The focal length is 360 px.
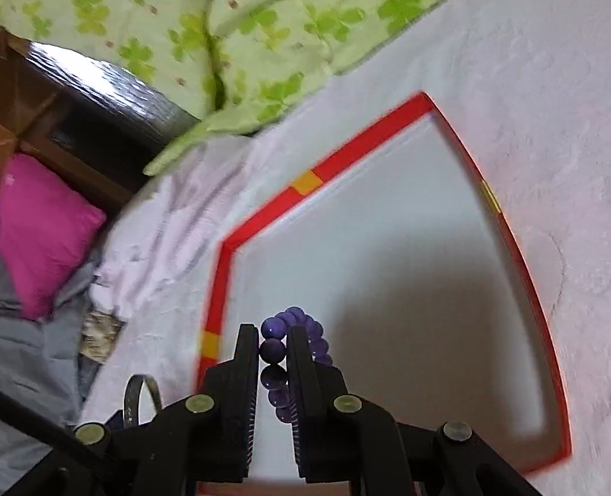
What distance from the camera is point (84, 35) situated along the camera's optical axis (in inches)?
25.54

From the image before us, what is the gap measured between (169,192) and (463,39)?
467mm

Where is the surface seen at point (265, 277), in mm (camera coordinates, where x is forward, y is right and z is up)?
(336, -38, -28)

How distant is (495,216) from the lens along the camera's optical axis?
194 millimetres

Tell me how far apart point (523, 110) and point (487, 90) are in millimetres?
48

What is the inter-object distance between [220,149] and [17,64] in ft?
2.871

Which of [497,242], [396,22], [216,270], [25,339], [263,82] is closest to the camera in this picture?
[497,242]

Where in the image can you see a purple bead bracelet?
(271, 346)

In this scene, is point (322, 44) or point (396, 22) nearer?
point (396, 22)

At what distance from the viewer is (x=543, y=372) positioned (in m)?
0.136

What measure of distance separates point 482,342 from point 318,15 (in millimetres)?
590

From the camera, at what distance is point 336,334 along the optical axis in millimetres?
241

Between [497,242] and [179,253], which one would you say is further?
[179,253]

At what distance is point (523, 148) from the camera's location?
205mm

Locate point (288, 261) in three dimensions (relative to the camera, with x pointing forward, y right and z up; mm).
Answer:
(321, -15, -13)

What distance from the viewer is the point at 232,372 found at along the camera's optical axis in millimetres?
92

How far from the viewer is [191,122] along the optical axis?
0.925 m

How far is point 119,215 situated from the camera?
0.846 metres
